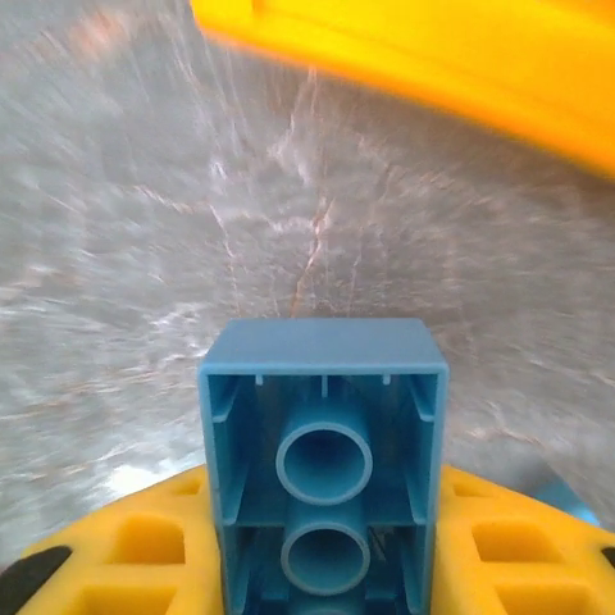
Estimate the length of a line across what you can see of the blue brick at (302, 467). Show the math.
Physical span: about 3.0 cm
Edge pixels: (209, 467), (440, 467)
Span in the image = 440 - 209 = 231 px
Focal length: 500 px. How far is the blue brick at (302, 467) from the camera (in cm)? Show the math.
Depth = focal length * physical span / span in the image = 500 * 3.0 / 231 = 6.5 cm
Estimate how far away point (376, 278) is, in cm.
14.5
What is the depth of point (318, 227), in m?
0.145
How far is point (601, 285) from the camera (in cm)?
14.1
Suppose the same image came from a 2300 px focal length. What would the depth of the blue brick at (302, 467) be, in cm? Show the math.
Depth = focal length * physical span / span in the image = 2300 * 3.0 / 231 = 29.9 cm
